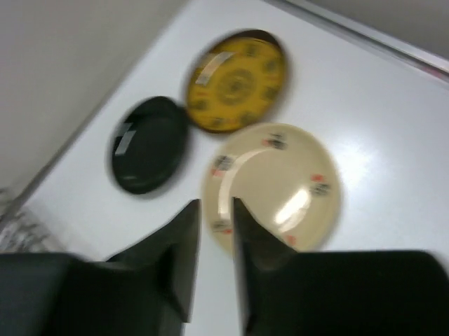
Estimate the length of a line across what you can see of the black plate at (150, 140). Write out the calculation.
Real size ≈ 14.0 cm
Edge pixels: (120, 186), (177, 106)
Size in pixels = √((177 - 120)² + (186 - 106)²) = 98 px
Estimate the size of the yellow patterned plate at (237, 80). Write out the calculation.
Real size ≈ 14.3 cm
Edge pixels: (195, 122), (277, 41)
Size in pixels = √((277 - 195)² + (122 - 41)²) = 115 px
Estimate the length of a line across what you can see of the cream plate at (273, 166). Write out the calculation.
Real size ≈ 14.9 cm
Edge pixels: (203, 189), (339, 185)
Size in pixels = √((339 - 203)² + (189 - 185)²) = 136 px
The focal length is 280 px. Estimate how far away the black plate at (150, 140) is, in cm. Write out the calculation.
Depth = focal length × real size / size in pixels = 280 × 14.0 / 98 = 40.0 cm
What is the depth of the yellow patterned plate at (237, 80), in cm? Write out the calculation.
Depth = focal length × real size / size in pixels = 280 × 14.3 / 115 = 34.8 cm
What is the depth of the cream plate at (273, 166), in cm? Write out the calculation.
Depth = focal length × real size / size in pixels = 280 × 14.9 / 136 = 30.7 cm
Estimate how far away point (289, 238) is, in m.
0.269
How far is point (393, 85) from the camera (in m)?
0.273
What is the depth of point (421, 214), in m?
0.230
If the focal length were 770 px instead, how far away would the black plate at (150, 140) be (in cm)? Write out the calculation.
Depth = focal length × real size / size in pixels = 770 × 14.0 / 98 = 110.0 cm
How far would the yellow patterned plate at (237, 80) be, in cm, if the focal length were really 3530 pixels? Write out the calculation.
Depth = focal length × real size / size in pixels = 3530 × 14.3 / 115 = 438.9 cm
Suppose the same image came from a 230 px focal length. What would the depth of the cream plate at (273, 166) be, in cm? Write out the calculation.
Depth = focal length × real size / size in pixels = 230 × 14.9 / 136 = 25.2 cm
